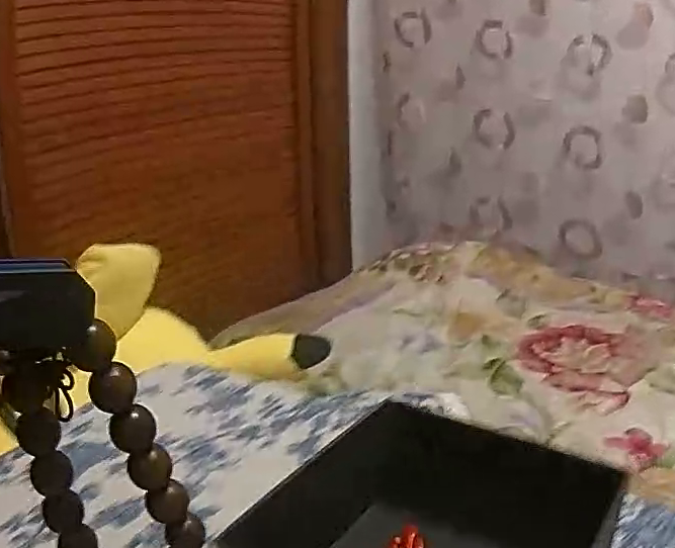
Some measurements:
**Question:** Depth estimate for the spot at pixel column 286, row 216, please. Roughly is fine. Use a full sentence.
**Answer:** The distance from the camera to the spot at pixel column 286, row 216 is 139 cm.

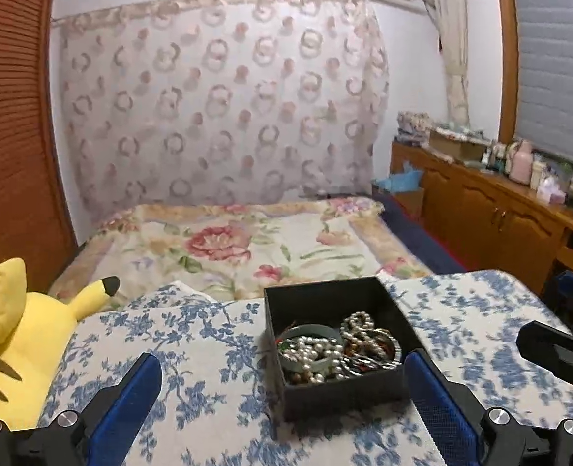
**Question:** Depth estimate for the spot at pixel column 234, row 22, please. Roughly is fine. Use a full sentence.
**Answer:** The distance from the camera to the spot at pixel column 234, row 22 is 166 cm.

